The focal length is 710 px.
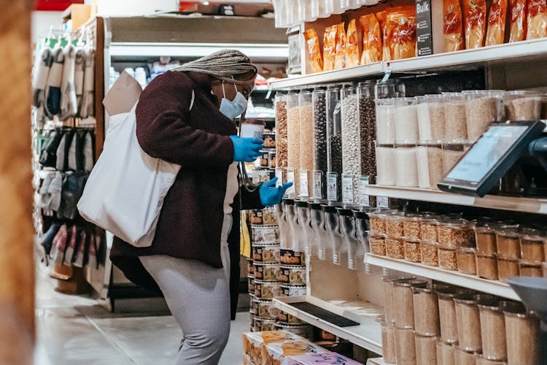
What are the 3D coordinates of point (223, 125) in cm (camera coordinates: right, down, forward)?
(-20, -23, 285)

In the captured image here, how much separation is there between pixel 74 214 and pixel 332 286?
3059 mm

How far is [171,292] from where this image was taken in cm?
267

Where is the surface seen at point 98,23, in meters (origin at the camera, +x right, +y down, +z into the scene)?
(-1.48, -1.34, 6.04)

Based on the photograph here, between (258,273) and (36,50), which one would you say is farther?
(36,50)

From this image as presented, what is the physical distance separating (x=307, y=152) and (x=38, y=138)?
4.40 m

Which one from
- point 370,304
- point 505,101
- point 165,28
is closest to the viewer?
point 505,101

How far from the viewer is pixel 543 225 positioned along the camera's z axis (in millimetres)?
2266

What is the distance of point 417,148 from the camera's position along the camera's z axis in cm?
246

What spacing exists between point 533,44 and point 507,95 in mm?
179

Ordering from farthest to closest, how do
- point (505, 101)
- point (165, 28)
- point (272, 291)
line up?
point (165, 28)
point (272, 291)
point (505, 101)

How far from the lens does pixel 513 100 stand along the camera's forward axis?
2127 mm

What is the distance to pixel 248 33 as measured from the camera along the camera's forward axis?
639 cm

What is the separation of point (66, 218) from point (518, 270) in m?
4.87

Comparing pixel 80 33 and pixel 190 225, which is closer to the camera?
pixel 190 225

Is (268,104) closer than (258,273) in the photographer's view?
No

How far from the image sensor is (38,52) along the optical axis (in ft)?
19.6

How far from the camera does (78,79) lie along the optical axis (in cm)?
591

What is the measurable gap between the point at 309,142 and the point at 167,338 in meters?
2.55

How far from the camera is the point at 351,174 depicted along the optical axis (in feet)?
10.0

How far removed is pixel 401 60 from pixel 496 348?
1.09 m

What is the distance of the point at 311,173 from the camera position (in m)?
3.32

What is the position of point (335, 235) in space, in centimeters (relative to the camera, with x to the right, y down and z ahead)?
(28, 24, 322)
